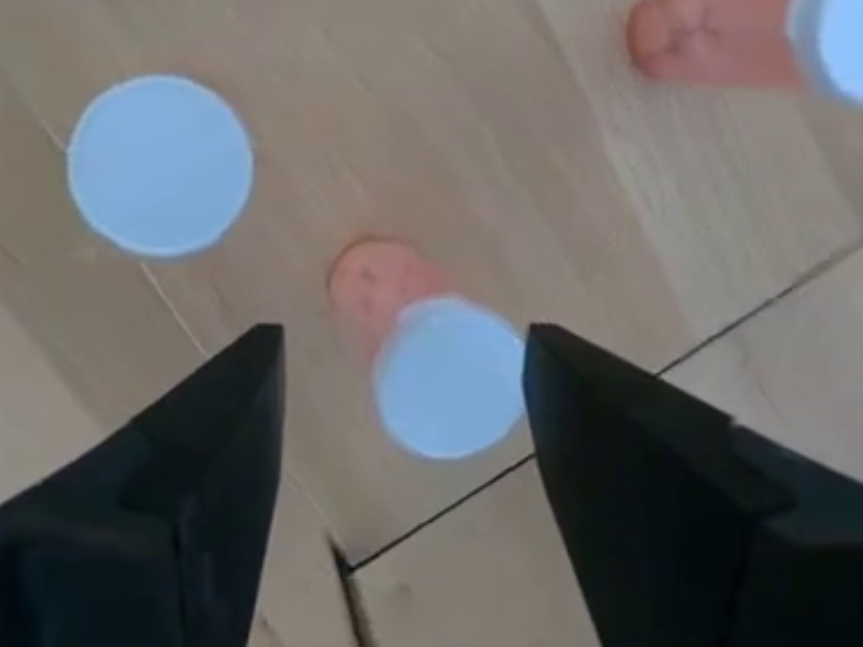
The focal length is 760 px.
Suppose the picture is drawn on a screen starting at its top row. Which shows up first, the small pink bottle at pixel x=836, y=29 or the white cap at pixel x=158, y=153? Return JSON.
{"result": "the small pink bottle"}

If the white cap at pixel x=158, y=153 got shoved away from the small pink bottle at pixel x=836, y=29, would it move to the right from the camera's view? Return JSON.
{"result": "no"}

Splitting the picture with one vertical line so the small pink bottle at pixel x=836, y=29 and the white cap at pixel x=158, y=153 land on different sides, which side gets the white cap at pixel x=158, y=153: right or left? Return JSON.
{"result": "left"}

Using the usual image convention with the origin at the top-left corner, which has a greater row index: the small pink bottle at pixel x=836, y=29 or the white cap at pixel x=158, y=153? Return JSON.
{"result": "the white cap"}

